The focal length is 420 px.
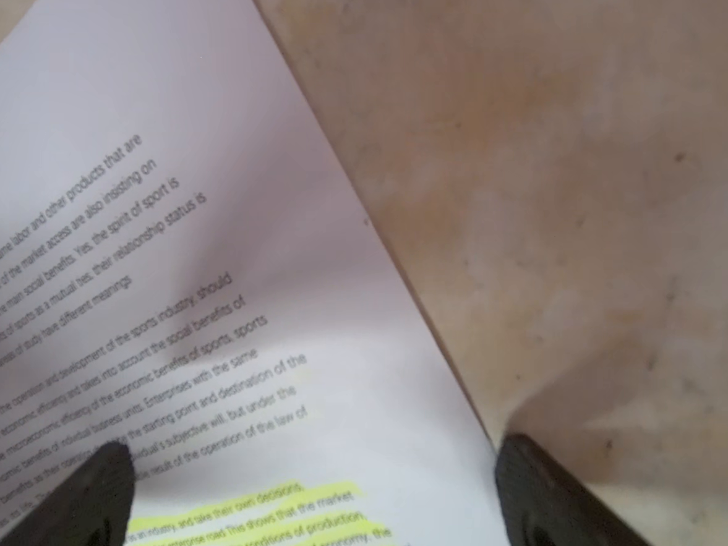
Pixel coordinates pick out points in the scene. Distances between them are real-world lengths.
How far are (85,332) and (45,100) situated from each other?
0.062m

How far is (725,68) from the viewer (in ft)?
0.254

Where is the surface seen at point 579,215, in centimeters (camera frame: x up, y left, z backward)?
(1.1, -4.2, -8.8)

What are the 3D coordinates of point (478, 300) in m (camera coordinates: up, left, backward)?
(-0.005, -0.025, -0.097)

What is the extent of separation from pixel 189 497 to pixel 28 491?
6.1 cm

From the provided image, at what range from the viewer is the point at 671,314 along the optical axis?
0.092 m

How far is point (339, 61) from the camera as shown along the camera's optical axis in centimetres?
8.4

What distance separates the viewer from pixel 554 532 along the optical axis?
0.089 meters

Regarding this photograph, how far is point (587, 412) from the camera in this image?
0.335ft

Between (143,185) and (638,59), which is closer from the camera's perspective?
(638,59)

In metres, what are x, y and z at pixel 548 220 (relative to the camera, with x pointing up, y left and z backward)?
(0.010, -0.037, -0.090)

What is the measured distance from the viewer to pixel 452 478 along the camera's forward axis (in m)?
0.114

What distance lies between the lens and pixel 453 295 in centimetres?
9.8

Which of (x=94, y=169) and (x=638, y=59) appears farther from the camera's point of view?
(x=94, y=169)

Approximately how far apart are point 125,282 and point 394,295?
7.4 cm

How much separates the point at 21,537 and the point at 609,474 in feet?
0.389

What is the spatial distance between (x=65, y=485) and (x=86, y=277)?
2.11 inches

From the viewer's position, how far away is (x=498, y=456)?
0.108m

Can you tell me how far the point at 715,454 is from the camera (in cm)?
10.1

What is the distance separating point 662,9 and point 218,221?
0.313 ft
